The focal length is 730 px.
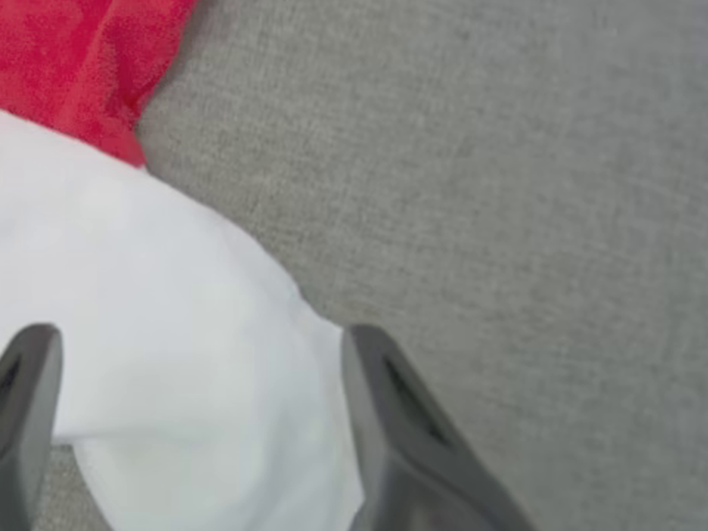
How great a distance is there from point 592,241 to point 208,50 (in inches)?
4.14

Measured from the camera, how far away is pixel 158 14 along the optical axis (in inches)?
7.13

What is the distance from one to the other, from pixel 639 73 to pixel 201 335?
0.137 meters

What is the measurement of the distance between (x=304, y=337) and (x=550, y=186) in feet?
0.253

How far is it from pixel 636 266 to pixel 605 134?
35 millimetres

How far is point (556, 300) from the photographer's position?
18.3 centimetres

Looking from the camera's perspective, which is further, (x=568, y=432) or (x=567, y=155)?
(x=567, y=155)

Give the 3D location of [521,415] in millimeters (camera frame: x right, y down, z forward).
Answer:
(37, 34, 173)

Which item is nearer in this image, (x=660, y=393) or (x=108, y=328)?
(x=108, y=328)

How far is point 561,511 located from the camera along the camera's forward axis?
16.8 centimetres

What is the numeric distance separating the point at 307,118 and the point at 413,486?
0.118 metres

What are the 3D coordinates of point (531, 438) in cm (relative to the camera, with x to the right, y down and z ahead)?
(3.9, 3.9, 17.2)

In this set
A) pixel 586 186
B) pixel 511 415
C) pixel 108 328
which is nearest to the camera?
pixel 108 328

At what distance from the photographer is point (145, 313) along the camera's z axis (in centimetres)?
14.2

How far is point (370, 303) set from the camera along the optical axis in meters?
0.173

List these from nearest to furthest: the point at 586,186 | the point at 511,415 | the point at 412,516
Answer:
the point at 412,516 < the point at 511,415 < the point at 586,186

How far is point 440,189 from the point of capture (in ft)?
0.607

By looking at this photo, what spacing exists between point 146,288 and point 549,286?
96 millimetres

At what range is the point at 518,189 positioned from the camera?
7.46 inches

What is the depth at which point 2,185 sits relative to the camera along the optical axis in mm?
147

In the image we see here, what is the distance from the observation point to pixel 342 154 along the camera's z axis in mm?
182

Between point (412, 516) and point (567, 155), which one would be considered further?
point (567, 155)

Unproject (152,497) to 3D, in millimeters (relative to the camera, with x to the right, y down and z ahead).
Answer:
(-40, 47, 139)
